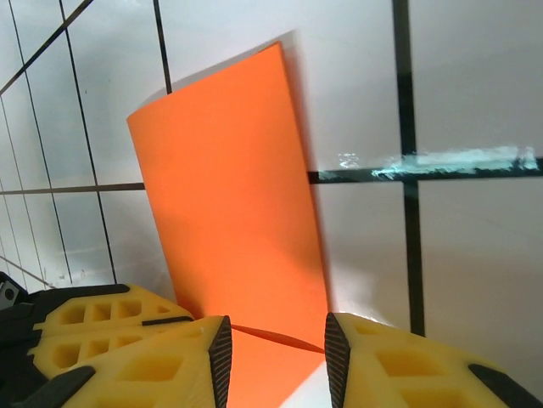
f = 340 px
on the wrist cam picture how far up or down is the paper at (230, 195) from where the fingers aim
1.9 centimetres up
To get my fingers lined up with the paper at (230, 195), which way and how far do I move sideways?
1.8 centimetres to the left
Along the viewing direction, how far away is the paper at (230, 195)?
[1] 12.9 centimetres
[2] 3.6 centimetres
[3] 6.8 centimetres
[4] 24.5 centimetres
1
